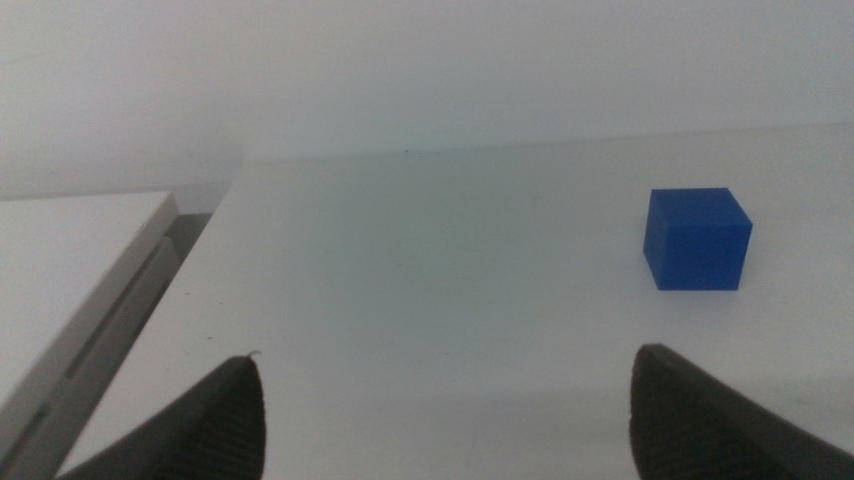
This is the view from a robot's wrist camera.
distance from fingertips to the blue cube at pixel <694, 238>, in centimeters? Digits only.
31.4

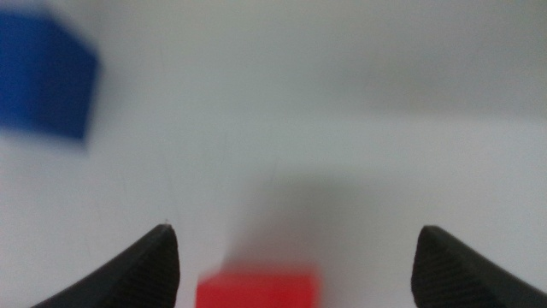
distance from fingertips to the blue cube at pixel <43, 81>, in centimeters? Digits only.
13.3

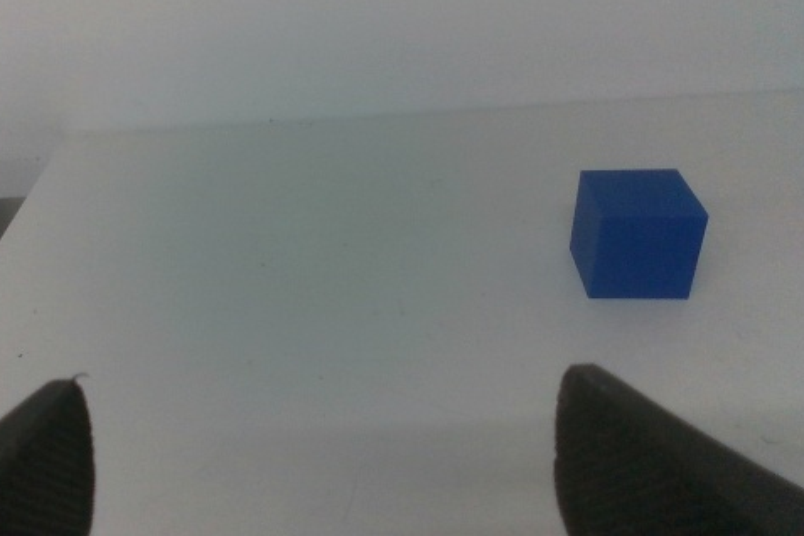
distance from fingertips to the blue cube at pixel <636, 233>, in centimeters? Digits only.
31.4

